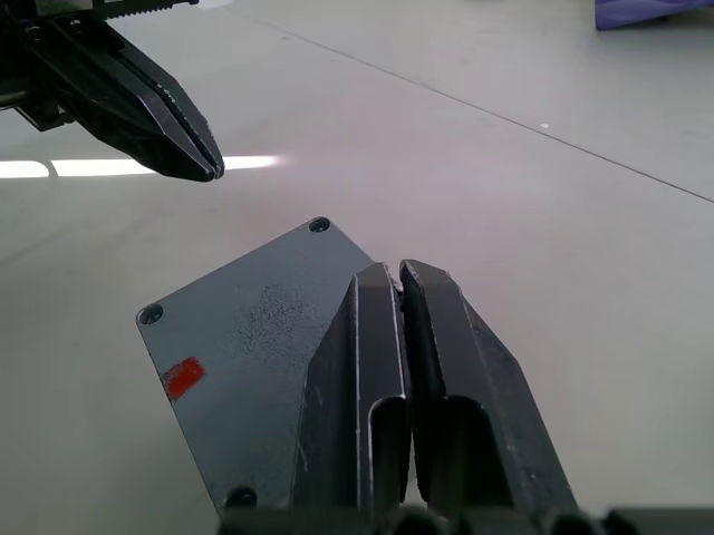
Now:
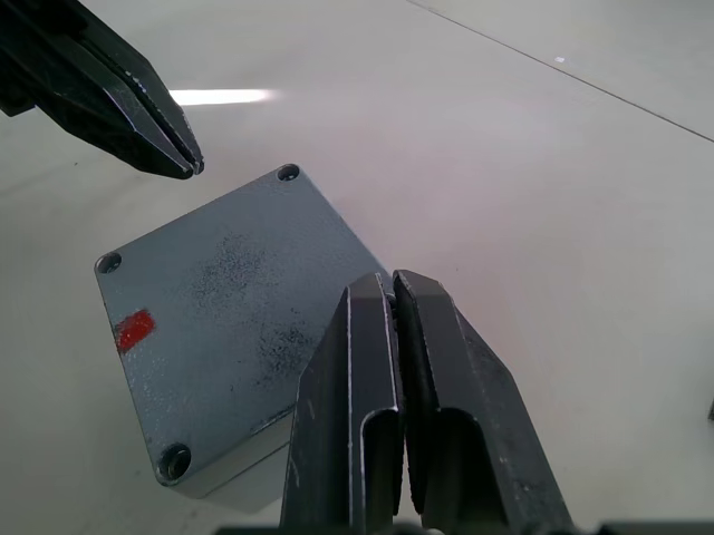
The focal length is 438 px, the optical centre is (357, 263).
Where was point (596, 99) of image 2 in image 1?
[582, 158]
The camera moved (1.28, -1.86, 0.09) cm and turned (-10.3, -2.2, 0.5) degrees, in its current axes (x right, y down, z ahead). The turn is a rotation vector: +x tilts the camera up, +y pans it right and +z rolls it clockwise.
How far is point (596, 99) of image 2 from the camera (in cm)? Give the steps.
In image 1: (582, 158)
Lens distortion: small
Corrected for the turn = (582, 158) rotated by (10.3, 2.2, -0.5) degrees = (618, 64)
Shift in y = 64 - 99 = -35 px
Pixels from centre = 64 - 263 = -199 px
Depth = (focal length × move down - pixels from centre × move ahead) / shift = (438 × (-1.86) - (-199) × 0.09) / (-35) = (-814.68 - (-17.91)) / (-35) = -796.77 / (-35) = 22.8 cm
